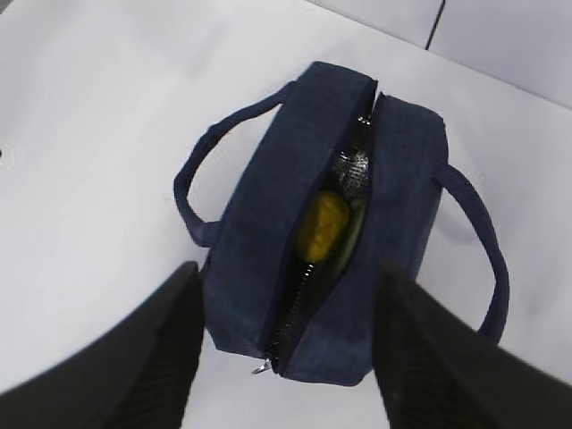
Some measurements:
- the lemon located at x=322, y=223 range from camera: 0.377 m
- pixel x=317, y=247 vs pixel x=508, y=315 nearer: Pixel x=317, y=247
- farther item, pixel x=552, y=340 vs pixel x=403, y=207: Pixel x=552, y=340
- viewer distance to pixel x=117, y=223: 0.501 m
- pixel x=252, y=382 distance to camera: 0.443 m
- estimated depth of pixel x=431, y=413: 0.077 m
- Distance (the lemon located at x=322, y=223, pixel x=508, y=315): 0.219 m
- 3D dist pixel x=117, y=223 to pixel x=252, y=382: 0.230 m
